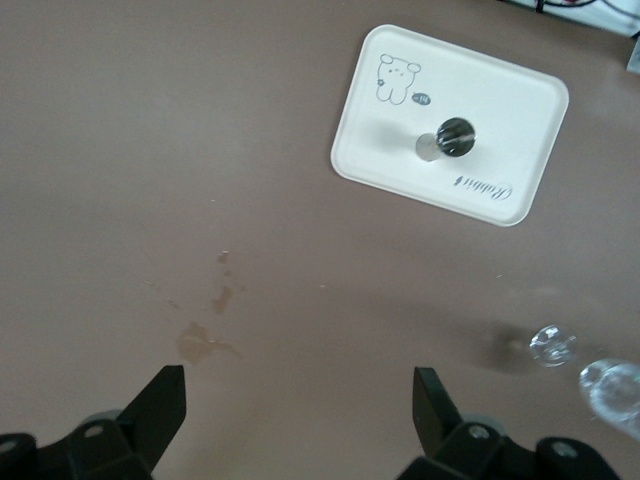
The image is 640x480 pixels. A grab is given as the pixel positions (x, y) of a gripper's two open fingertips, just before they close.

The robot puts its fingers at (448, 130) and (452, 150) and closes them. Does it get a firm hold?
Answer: No

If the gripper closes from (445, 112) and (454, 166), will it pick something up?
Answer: Yes

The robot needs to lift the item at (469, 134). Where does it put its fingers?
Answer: [[441, 114], [456, 165]]

